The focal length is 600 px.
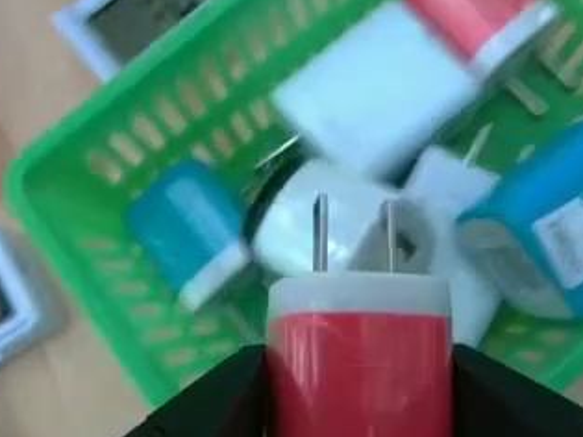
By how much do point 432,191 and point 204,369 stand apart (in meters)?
0.07

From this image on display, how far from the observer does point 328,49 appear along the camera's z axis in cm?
16.3

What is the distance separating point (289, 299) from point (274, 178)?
0.173ft

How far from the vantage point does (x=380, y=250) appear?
127 mm

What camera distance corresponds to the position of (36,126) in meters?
0.20

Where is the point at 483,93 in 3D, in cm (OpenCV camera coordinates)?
(5.1, -3.3, 16.2)

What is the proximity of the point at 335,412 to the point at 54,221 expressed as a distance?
81 mm

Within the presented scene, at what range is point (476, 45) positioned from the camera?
15.5 cm

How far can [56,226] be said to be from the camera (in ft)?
0.44

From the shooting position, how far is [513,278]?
0.13 m

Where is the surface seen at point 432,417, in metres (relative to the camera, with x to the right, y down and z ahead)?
(0.021, 0.030, 0.088)

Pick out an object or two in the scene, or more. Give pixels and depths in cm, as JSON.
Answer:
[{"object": "green tray", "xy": [86, 156], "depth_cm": 14.2}, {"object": "red-and-white plug adapter", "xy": [358, 382], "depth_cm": 8.7}]

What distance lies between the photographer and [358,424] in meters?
0.09

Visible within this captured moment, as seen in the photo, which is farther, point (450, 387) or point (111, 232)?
point (111, 232)

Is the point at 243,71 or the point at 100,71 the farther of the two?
the point at 100,71

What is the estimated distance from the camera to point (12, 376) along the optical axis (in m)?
0.18

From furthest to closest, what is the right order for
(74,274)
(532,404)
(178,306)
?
1. (178,306)
2. (74,274)
3. (532,404)
